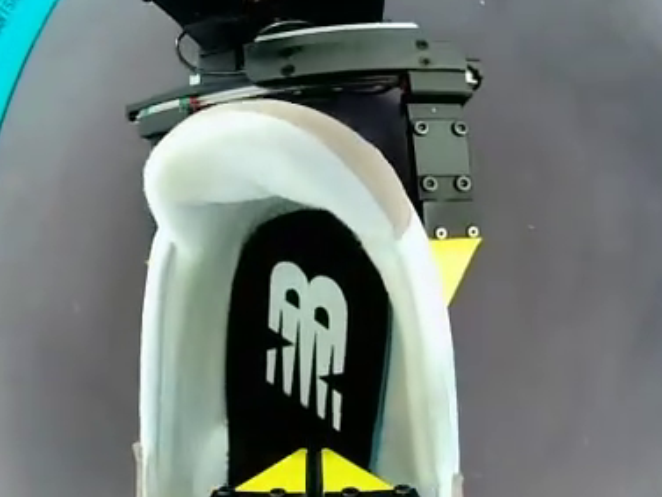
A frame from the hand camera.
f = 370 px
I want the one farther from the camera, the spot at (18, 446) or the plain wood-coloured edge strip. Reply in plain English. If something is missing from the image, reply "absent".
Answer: absent
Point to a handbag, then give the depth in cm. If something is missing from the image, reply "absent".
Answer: absent
Point to the black insole. If something is missing from the image, reply "absent".
Answer: (304, 336)
